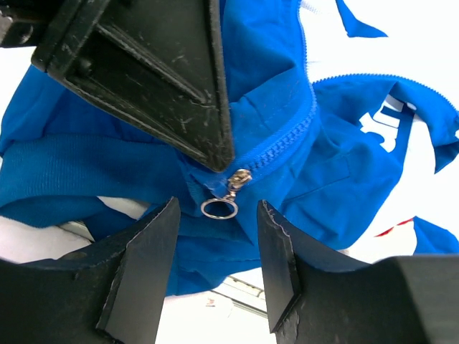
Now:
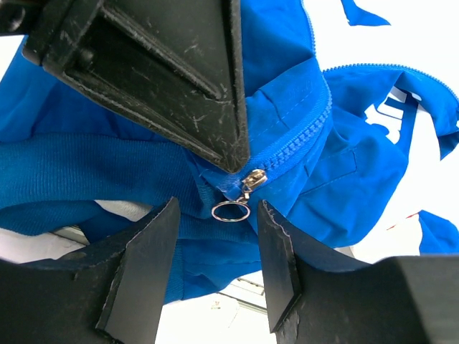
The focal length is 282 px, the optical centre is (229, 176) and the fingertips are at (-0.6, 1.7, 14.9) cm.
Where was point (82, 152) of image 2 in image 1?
[87, 151]
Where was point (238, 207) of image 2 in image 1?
[226, 204]
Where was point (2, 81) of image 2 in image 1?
[19, 87]
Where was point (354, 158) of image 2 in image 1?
[347, 164]
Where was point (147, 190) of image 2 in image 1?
[146, 189]
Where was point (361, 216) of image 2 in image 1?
[352, 221]
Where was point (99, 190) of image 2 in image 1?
[102, 187]
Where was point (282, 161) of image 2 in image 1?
[266, 162]
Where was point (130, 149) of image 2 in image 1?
[131, 150]
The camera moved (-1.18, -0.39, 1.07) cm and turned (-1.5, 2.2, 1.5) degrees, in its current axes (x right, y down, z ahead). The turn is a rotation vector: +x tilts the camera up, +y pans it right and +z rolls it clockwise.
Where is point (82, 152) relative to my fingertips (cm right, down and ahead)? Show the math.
In image 1: (87, 151)
Lens distortion: small
With the camera's turn undone = (87, 151) rotated by (1.5, -2.2, -1.5) degrees = (72, 147)
Disparity in x = 72 - 82 = -10 px
Pixels from centre = 72 - 229 = -157 px
Depth = (focal length * move right - pixels from centre * move ahead) / disparity = (282 * (-1.18) - (-157) * 1.07) / (-10) = (-332.76 - (-167.99)) / (-10) = -164.77 / (-10) = 16.5 cm
Right of the camera = (x - centre x) * depth / focal length = (82 - 229) * 16.5 / 282 = -8.6 cm
Down from the camera = (y - centre y) * depth / focal length = (152 - 176) * 16.5 / 282 = -1.4 cm
From the fingertips = (right, down, depth) - fingertips = (-8.6, -1.4, 16.5) - (-0.6, 1.7, 14.9) = (-8.0, -3.1, 1.6) cm
If I closed now, would that point be between the fingertips? no
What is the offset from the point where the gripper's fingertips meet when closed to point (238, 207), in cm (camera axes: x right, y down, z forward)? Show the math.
In image 1: (226, 204)
Lens distortion: small
With the camera's turn undone = (226, 204) rotated by (1.5, -2.2, -1.5) degrees = (216, 197)
Disparity in x = 216 - 238 = -22 px
Pixels from centre = 216 - 229 = -13 px
Depth = (focal length * move right - pixels from centre * move ahead) / disparity = (282 * (-1.18) - (-13) * 1.07) / (-22) = (-332.76 - (-13.91)) / (-22) = -318.85 / (-22) = 14.5 cm
Right of the camera = (x - centre x) * depth / focal length = (238 - 229) * 14.5 / 282 = 0.5 cm
Down from the camera = (y - centre y) * depth / focal length = (207 - 176) * 14.5 / 282 = 1.6 cm
From the fingertips = (right, down, depth) - fingertips = (0.5, 1.6, 14.5) - (-0.6, 1.7, 14.9) = (1.1, -0.1, -0.4) cm
If I closed now, would that point be between the fingertips? yes
